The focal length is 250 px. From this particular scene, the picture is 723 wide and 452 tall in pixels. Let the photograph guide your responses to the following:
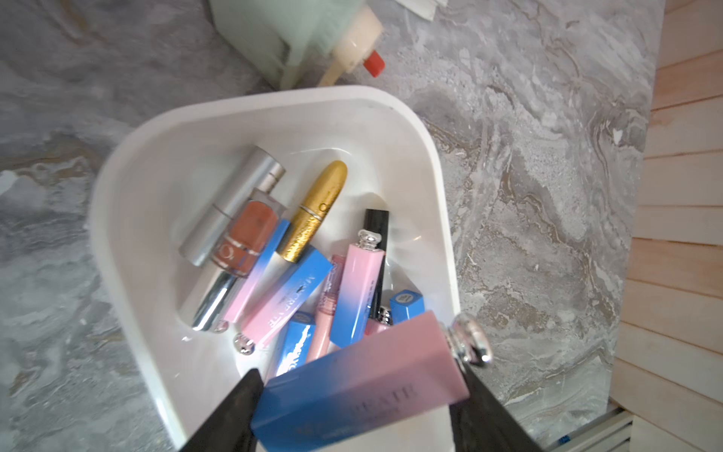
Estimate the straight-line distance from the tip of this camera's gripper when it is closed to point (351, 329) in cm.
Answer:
8.3

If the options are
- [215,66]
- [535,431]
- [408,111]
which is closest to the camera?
[408,111]

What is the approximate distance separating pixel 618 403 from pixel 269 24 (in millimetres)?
708

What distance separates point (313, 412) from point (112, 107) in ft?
0.585

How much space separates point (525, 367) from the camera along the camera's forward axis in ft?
1.015

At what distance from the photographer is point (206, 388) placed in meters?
0.164

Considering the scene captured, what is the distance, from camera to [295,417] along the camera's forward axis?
70 millimetres

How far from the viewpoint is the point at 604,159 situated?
31.1cm

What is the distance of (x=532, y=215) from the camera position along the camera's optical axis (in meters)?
0.277

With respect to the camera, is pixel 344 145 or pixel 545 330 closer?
pixel 344 145

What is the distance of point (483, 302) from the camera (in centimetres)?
26.7

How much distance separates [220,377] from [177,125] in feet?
0.516

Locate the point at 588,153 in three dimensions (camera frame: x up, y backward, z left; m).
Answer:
(0.086, -0.298, -0.275)

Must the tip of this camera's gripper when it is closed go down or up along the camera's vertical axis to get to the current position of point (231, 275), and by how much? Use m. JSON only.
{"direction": "up", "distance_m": 0.028}

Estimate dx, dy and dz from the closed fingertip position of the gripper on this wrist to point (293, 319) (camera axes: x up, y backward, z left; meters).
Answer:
(-0.007, -0.081, 0.043)

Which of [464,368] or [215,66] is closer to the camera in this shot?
[464,368]

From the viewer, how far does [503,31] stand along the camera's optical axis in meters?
0.228

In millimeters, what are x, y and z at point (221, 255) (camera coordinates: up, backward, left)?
(-12, -136, 71)

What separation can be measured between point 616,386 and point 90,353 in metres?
0.715

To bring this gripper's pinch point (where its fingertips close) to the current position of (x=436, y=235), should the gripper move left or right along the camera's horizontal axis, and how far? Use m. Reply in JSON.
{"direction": "right", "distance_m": 0.050}

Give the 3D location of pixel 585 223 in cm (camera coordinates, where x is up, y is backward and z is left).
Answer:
(0.9, -31.5, -28.8)

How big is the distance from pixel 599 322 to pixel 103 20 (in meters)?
0.575

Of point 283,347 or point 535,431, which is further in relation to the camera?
point 535,431

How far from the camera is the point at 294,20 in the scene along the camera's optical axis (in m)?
0.094

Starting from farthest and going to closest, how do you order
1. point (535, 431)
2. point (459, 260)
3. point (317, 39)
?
point (535, 431) → point (459, 260) → point (317, 39)

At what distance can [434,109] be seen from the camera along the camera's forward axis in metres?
0.213

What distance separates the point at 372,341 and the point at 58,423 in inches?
8.17
